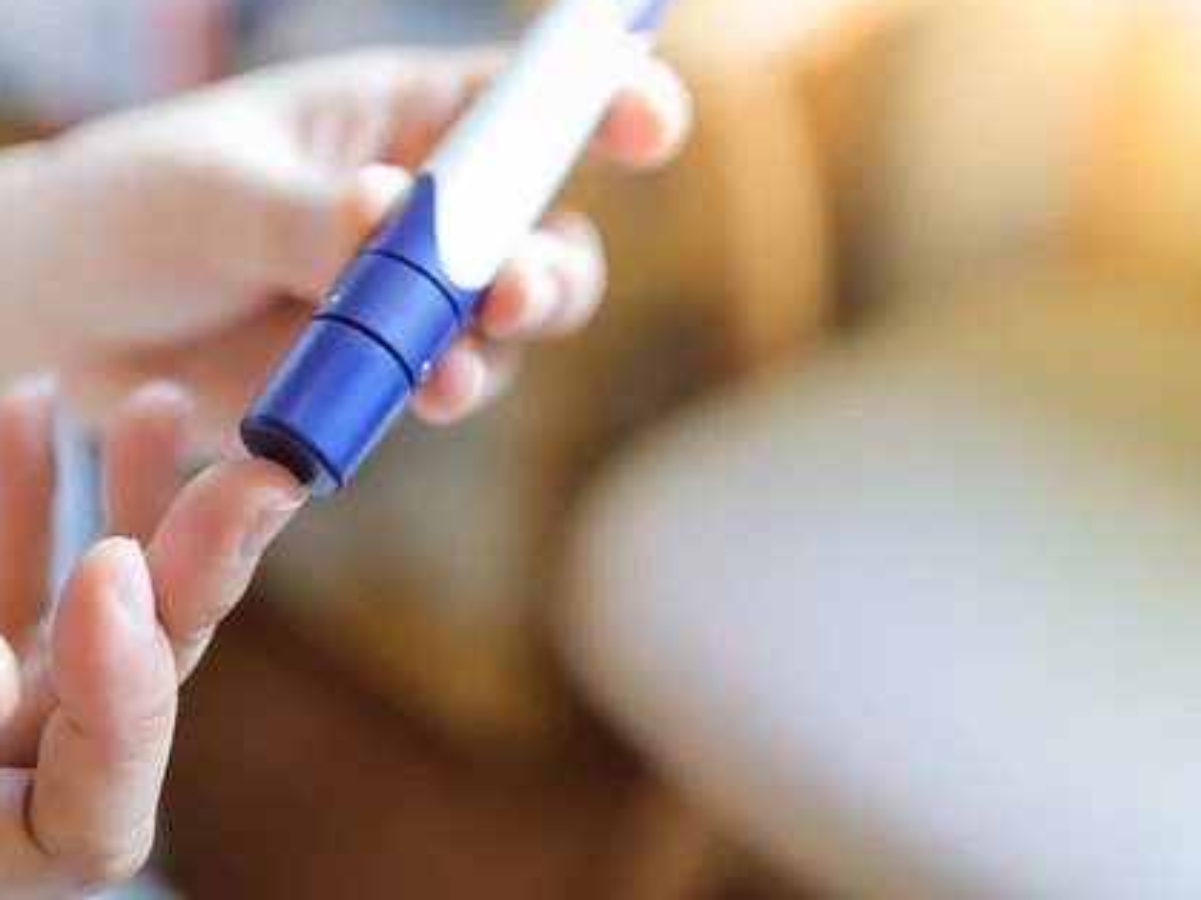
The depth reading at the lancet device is 15.8 inches.
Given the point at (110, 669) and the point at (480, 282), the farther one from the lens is the point at (480, 282).
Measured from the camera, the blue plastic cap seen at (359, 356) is 14.6 inches away.
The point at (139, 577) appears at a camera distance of 13.9 inches.
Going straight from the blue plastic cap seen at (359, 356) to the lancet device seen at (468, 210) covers 1.5 inches.
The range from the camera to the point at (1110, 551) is 22.4 inches.
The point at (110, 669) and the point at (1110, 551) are 10.9 inches apart.
